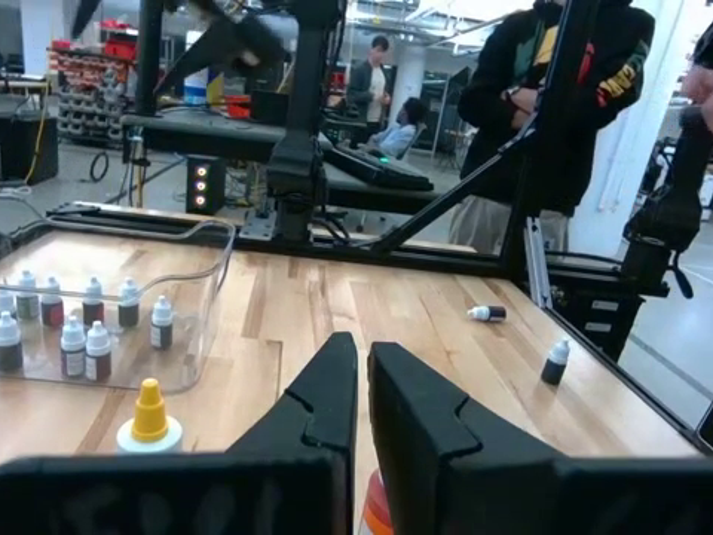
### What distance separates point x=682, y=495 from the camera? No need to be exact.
approximately 4 centimetres

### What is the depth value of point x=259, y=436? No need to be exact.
approximately 6 centimetres

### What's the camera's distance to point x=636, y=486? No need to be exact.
approximately 4 centimetres

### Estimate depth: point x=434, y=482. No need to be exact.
approximately 6 centimetres

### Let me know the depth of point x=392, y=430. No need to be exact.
approximately 8 centimetres

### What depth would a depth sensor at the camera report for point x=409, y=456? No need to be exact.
approximately 7 centimetres

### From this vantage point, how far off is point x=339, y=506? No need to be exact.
approximately 4 centimetres

